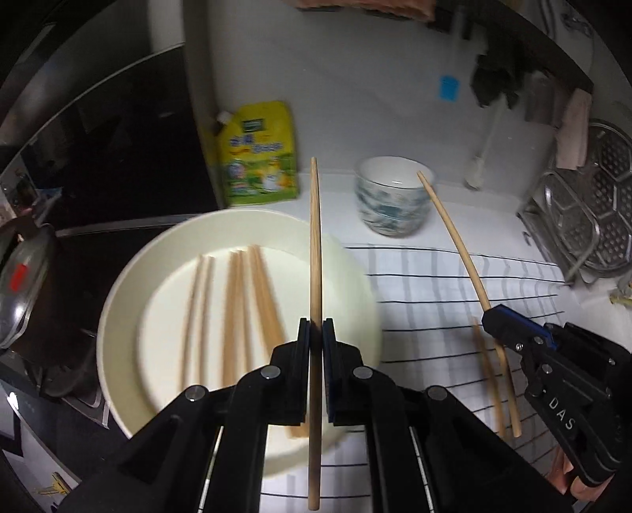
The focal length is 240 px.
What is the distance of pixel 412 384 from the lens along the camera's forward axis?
235 millimetres

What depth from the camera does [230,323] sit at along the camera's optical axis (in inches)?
9.87

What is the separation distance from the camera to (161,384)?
202mm

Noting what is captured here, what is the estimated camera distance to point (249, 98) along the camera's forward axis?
12.05 inches

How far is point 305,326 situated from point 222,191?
353 mm

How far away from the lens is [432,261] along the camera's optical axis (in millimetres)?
321

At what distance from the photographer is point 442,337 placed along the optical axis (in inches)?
10.59

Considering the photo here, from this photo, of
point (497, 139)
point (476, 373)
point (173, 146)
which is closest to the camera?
point (476, 373)

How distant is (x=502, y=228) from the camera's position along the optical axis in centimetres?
40.9

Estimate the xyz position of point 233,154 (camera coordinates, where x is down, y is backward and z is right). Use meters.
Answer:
(-0.184, -0.357, -0.137)

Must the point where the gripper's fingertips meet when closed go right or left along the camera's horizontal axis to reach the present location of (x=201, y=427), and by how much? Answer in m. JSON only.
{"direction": "left", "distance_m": 0.033}

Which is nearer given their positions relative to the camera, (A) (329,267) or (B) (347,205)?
(A) (329,267)

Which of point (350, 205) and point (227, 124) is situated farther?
point (350, 205)

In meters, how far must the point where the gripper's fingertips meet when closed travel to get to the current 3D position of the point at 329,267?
0.151

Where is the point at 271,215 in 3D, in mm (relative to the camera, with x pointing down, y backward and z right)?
(-59, -282, -53)

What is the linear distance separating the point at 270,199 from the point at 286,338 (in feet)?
0.851

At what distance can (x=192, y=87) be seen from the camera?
220 mm

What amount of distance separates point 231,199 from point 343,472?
17.33 inches

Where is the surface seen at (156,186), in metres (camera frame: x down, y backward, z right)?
(-0.133, -0.333, -0.272)

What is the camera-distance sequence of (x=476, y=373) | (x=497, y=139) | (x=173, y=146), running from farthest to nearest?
(x=497, y=139), (x=173, y=146), (x=476, y=373)

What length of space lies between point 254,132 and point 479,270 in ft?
1.374

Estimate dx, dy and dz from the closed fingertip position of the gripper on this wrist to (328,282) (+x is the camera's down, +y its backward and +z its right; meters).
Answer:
(-0.014, -0.158, 0.015)

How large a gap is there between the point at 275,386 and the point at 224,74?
409mm

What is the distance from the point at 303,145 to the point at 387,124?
0.481 feet

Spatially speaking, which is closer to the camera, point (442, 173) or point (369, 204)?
point (369, 204)

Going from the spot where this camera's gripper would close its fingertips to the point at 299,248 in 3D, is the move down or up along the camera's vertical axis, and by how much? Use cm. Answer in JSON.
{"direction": "up", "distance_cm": 5.5}

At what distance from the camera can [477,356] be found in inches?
9.84
